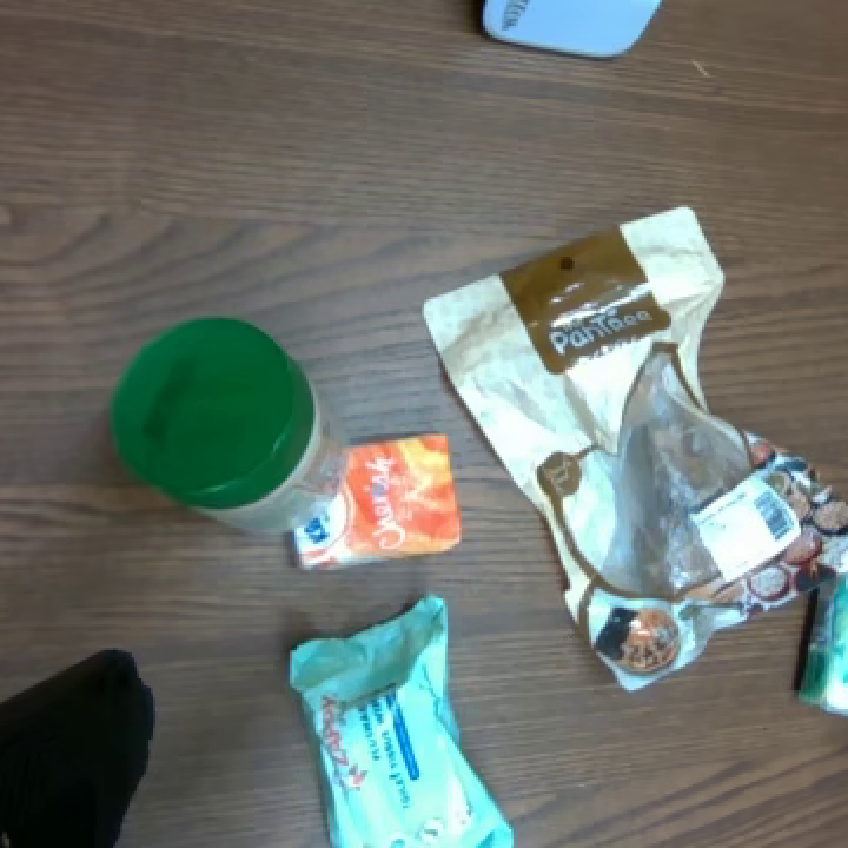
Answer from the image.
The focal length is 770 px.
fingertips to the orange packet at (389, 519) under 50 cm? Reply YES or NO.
YES
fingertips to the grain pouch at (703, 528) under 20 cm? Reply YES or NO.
NO
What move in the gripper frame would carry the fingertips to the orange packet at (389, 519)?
left: 5.8 cm, down: 11.6 cm and forward: 21.8 cm
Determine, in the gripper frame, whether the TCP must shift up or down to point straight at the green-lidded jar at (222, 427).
down
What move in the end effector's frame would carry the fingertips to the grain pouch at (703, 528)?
right: 9.0 cm, down: 13.9 cm and forward: 24.6 cm
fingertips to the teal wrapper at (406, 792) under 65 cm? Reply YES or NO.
YES
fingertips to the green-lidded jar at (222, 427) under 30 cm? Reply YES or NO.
YES
